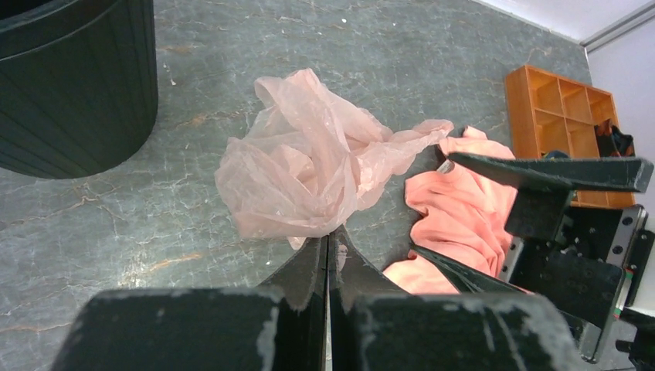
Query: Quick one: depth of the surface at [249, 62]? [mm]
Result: 464 millimetres
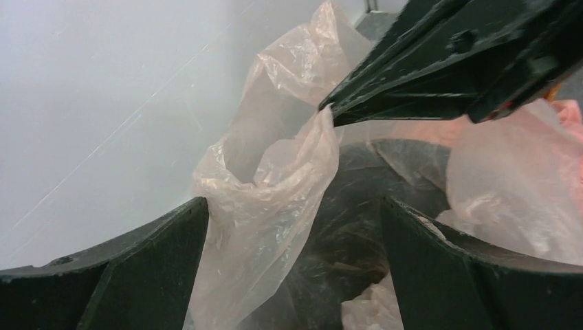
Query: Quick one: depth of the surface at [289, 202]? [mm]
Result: 138 millimetres
